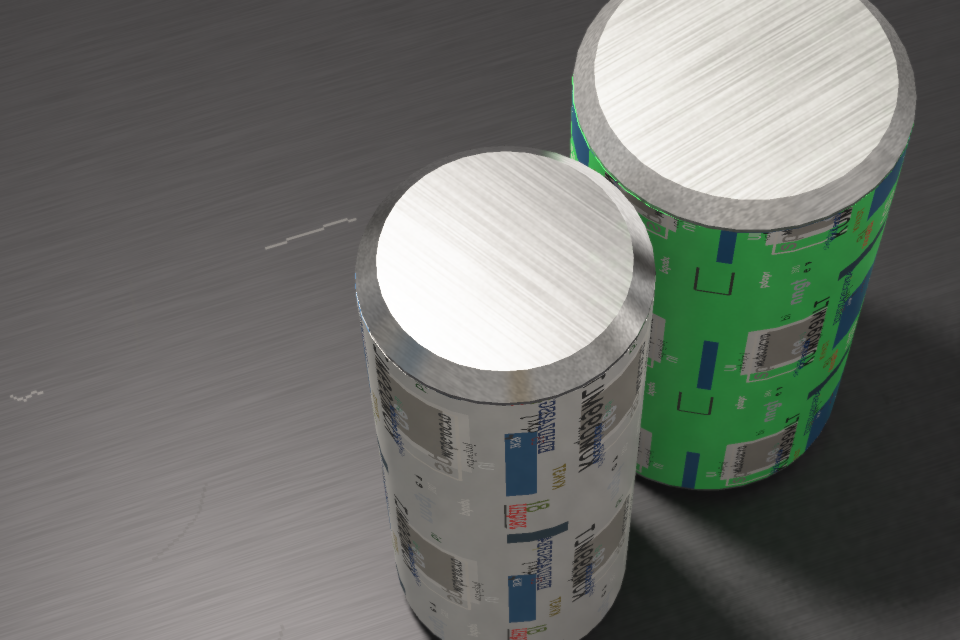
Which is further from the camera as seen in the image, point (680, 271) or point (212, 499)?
point (212, 499)

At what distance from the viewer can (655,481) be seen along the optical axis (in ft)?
1.549

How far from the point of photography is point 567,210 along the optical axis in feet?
1.167

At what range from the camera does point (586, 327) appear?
1.128ft

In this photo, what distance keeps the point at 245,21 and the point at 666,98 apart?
0.197 metres

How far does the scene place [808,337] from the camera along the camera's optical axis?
0.415m

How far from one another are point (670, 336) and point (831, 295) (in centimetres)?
3.4

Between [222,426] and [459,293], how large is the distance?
0.154 meters

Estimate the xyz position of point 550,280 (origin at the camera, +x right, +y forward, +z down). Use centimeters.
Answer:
(1.2, 34.9, -0.7)

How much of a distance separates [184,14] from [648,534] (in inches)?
7.73

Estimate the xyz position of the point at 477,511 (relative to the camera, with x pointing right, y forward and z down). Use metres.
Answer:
(0.000, 0.382, 0.036)

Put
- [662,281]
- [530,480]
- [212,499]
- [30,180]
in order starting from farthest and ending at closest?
[30,180], [212,499], [662,281], [530,480]

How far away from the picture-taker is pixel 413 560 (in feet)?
1.393

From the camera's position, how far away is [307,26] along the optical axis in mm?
546

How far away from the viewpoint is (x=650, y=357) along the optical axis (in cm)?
42.3

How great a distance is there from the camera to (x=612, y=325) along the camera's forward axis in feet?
1.130

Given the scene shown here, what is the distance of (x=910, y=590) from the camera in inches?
18.17

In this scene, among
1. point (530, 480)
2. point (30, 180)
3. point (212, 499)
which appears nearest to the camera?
point (530, 480)

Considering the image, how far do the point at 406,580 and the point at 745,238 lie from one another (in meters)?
0.120

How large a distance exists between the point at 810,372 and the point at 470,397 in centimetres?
11.6

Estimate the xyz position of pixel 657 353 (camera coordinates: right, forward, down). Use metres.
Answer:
(0.037, 0.420, 0.007)

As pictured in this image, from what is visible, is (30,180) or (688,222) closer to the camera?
(688,222)
